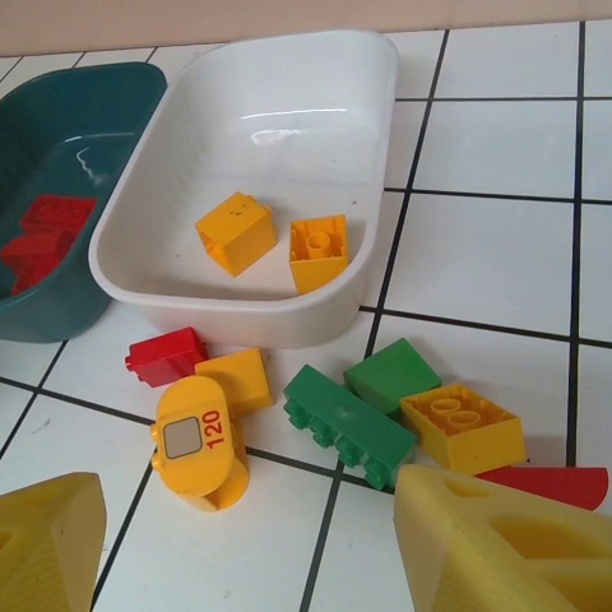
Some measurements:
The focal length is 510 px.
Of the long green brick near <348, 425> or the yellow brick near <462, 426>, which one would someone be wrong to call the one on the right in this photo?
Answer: the long green brick
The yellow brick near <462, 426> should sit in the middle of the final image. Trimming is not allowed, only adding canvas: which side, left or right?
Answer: right
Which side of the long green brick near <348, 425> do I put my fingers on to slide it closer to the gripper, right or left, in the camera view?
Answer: right
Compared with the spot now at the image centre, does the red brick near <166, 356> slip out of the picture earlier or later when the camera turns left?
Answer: later
